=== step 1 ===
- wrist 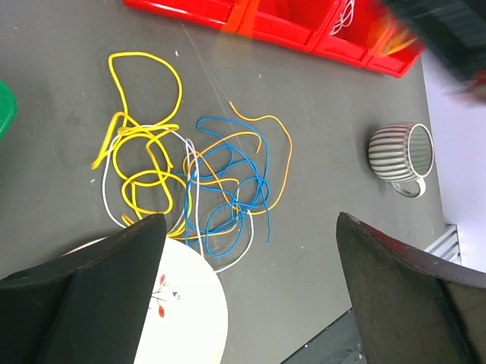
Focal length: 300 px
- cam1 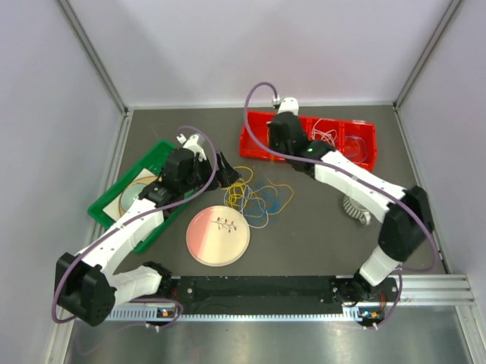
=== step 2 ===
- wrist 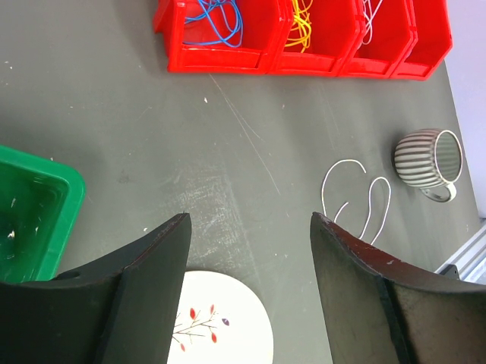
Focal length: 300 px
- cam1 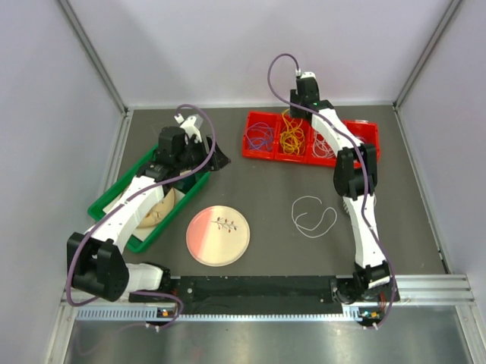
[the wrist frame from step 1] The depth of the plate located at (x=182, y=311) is 0.304 metres.
